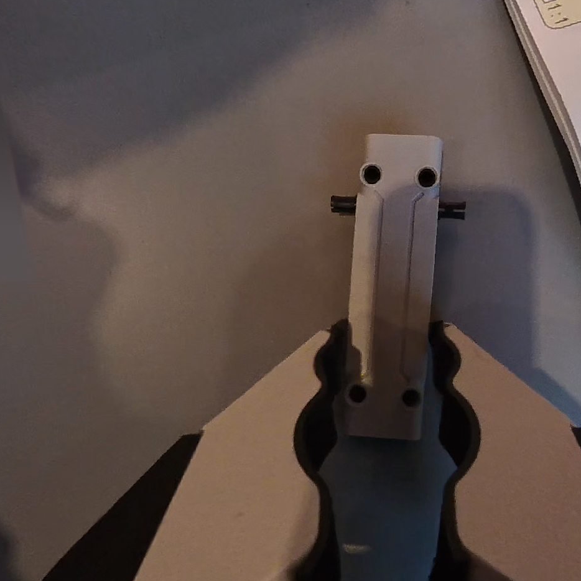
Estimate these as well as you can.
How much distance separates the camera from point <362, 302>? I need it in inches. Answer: 5.8
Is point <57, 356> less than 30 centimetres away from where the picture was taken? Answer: yes
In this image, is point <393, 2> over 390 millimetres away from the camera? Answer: no
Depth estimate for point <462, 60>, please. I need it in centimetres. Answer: 17.1
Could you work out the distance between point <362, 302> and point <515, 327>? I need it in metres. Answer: 0.048
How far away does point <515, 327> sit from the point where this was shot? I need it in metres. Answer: 0.143
